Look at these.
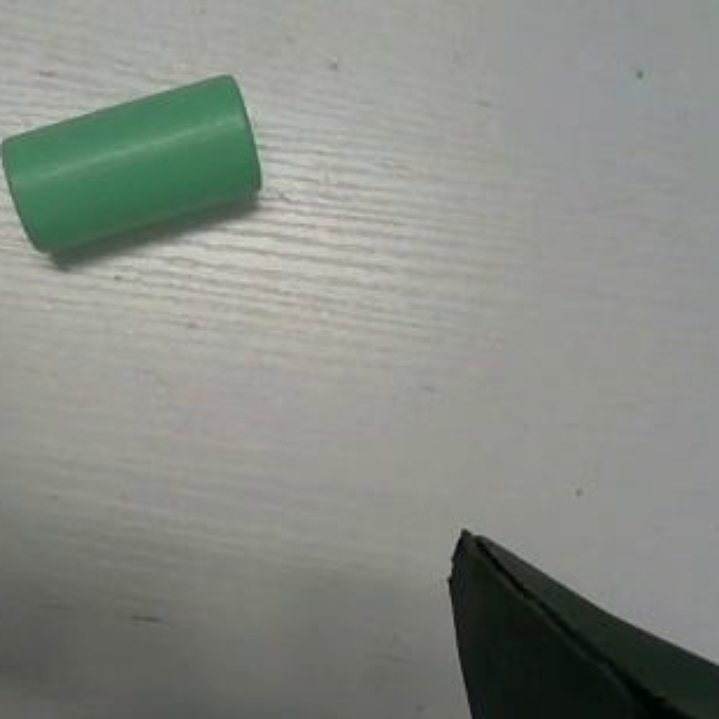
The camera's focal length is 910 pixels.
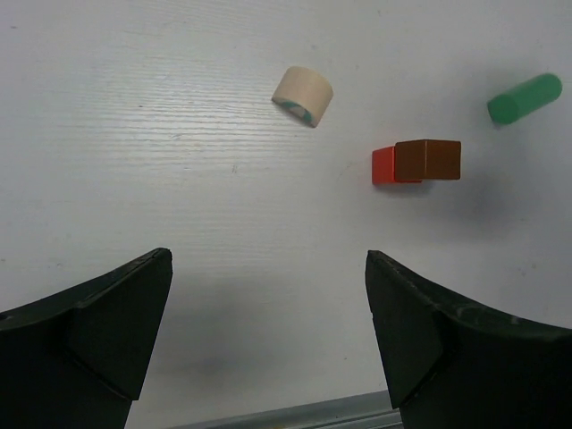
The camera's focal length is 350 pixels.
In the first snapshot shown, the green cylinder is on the left.
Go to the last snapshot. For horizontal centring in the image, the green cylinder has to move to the left.
